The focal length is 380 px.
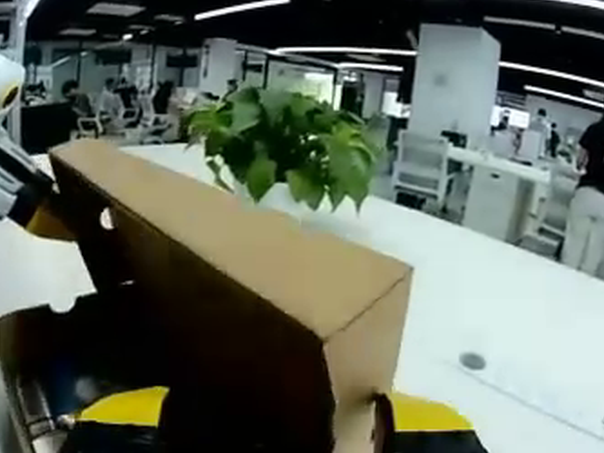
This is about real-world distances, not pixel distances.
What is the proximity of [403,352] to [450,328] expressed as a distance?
109 mm

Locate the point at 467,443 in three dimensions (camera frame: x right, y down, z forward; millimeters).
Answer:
(40, 52, 75)

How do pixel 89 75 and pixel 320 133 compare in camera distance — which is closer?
pixel 320 133

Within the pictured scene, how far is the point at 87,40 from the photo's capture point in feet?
16.135

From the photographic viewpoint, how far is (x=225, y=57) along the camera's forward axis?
219.01 inches

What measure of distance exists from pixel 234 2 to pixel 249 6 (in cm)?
24.2

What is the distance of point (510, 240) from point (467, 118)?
2.758 meters

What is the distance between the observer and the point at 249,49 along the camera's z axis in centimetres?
563.9

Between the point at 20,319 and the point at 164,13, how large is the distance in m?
6.218

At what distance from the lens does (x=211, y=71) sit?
552.9 centimetres

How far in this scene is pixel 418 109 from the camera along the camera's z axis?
5261 millimetres

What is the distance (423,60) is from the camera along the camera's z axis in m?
5.144

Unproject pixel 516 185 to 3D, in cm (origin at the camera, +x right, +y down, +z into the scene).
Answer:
(171.4, -30.9, 271.9)

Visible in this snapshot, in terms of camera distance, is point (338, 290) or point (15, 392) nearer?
point (338, 290)

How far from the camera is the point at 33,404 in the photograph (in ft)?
0.802

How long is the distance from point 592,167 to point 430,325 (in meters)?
2.412

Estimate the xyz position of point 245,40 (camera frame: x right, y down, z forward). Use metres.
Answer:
(-0.868, -2.995, 5.624)

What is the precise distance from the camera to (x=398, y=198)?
3.467 metres

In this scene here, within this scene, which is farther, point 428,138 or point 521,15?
point 521,15

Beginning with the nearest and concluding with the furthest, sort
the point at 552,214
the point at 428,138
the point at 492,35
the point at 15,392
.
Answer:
the point at 15,392 → the point at 552,214 → the point at 428,138 → the point at 492,35

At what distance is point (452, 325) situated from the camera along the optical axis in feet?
1.740

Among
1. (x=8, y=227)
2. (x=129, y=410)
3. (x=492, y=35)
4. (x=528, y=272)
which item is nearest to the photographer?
(x=129, y=410)

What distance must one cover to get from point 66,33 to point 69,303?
249.84 inches
